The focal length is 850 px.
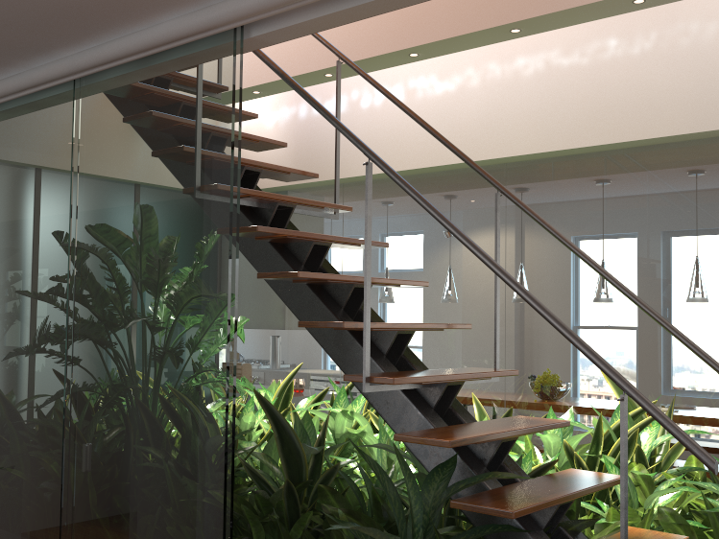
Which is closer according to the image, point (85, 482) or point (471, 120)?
point (85, 482)

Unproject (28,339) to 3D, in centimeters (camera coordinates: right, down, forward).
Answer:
(-136, 28, 341)

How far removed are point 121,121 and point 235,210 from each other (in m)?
0.69

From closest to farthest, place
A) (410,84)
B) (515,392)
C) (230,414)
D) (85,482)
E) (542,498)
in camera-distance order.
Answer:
(542,498)
(230,414)
(85,482)
(515,392)
(410,84)

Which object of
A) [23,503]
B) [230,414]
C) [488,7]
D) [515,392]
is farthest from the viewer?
[515,392]

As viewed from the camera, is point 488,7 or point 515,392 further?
point 515,392

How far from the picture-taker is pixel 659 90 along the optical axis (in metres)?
4.23

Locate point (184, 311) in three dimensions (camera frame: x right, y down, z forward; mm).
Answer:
(-581, 139, 2798)

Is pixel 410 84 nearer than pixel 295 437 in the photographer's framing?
No

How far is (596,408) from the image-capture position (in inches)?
177

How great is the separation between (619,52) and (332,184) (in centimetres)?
206

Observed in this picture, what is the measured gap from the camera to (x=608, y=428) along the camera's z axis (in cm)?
372

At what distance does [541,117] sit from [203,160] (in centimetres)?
240

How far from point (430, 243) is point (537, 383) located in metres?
1.06

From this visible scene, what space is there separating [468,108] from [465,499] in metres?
2.93

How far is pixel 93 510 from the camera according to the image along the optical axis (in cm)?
306

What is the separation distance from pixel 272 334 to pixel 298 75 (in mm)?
2012

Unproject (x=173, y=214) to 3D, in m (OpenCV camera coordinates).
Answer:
(-0.63, -0.19, 2.86)

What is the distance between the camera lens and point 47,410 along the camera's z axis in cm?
329

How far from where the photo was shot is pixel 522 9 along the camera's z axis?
3.85 meters

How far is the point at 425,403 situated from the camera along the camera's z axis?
286 centimetres

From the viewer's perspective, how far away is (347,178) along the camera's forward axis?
5481 mm

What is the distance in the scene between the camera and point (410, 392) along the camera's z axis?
287 centimetres
